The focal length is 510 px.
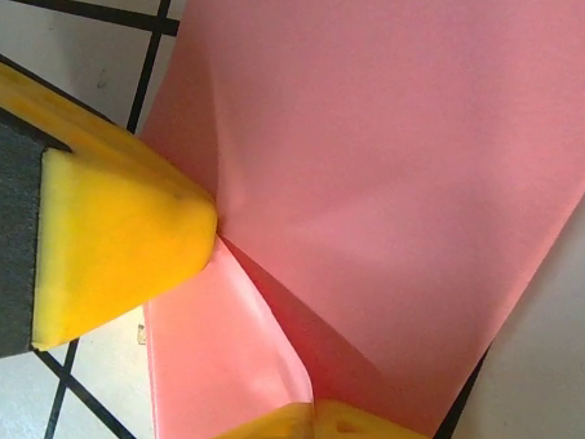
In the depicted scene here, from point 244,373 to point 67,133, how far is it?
0.06 m

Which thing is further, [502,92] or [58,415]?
[58,415]

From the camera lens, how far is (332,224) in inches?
3.80

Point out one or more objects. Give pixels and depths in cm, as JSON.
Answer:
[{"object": "pink paper", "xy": [444, 109], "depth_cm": 8.6}]

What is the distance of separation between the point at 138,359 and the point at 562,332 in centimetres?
9.7

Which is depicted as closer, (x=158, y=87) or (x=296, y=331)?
(x=296, y=331)

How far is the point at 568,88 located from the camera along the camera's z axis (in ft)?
0.24

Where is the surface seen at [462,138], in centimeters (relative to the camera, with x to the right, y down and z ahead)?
(2.8, -1.3, 8.3)

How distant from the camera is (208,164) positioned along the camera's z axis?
0.383 ft

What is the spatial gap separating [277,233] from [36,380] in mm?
101

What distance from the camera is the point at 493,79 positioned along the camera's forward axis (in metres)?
0.08

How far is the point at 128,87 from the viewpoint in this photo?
0.448 ft

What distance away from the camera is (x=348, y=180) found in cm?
9.5

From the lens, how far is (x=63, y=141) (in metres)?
0.08

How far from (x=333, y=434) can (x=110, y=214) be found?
5.1 centimetres

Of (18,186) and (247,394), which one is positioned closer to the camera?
(18,186)

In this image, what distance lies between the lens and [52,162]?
0.08 meters

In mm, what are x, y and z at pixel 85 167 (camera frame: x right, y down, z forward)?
(-33, -8, 81)
